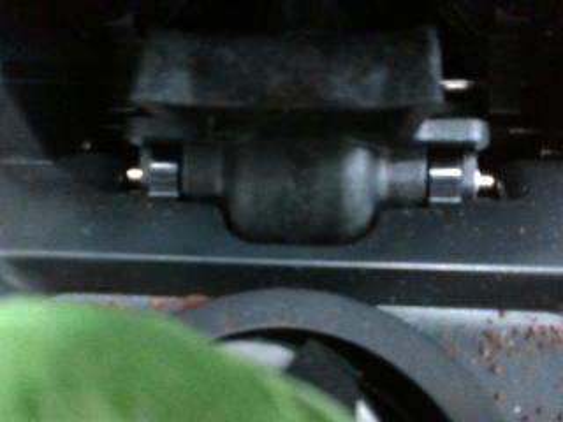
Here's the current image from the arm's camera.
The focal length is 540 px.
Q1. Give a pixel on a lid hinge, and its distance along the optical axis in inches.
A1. x=299, y=176, 3.0 inches

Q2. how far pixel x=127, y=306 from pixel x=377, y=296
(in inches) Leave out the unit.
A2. 1.5

